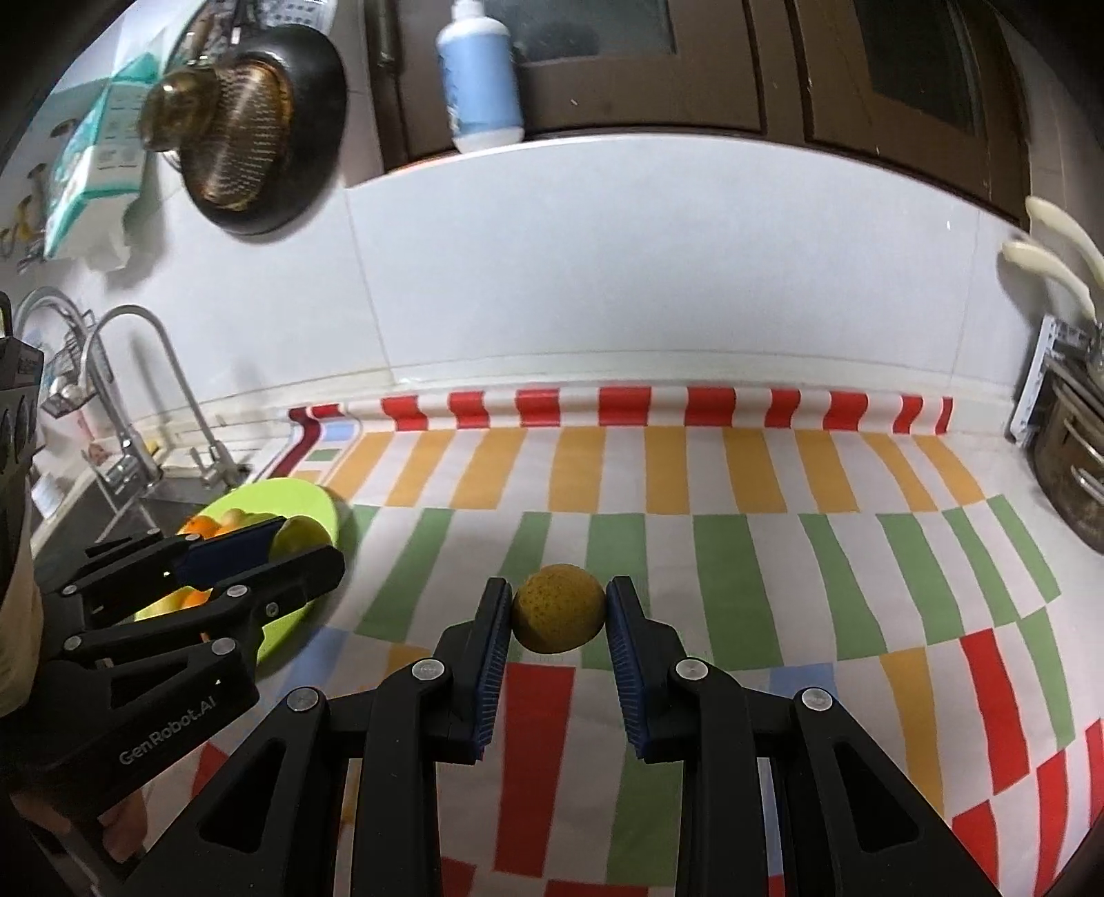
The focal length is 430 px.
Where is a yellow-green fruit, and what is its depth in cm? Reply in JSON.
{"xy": [557, 615], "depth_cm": 10.3}
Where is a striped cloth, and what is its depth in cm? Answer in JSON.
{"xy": [826, 549], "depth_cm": 23.7}
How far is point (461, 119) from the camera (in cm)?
24.5
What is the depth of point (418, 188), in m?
0.278
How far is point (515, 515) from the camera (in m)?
0.297
